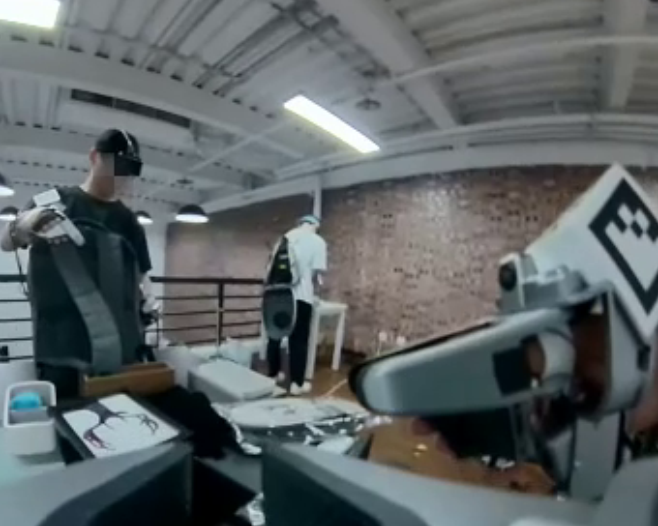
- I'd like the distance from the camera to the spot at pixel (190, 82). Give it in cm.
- roughly 251.0 centimetres
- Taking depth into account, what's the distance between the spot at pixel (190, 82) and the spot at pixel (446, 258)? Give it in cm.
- roughly 331.6 centimetres
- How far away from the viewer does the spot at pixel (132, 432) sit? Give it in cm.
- roughly 30.5 centimetres
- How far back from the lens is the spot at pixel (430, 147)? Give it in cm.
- roughly 361.3 centimetres
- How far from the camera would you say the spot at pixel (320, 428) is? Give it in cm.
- roughly 47.3 centimetres
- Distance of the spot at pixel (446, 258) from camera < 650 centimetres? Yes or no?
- yes
